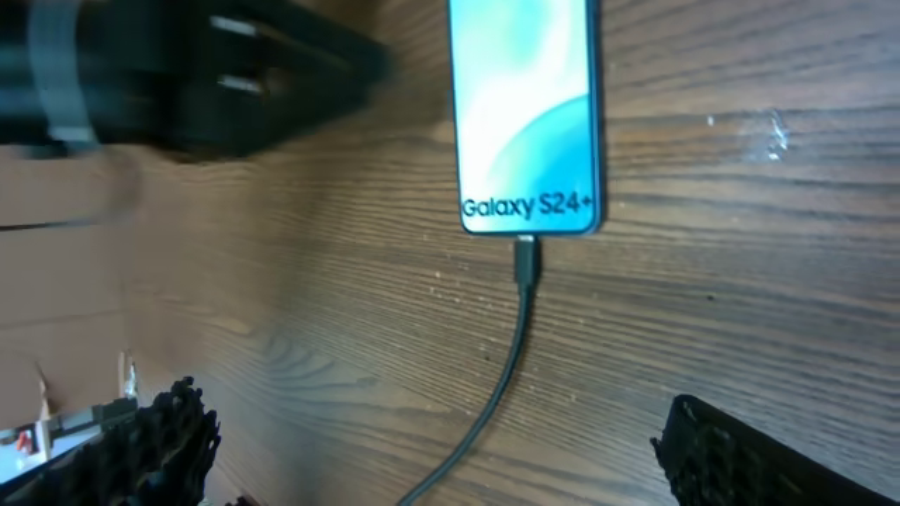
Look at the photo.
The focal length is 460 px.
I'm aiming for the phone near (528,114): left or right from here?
right
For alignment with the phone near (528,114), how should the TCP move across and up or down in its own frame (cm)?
right 3.6, then up 4.2
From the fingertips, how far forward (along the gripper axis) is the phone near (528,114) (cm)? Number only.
14.0
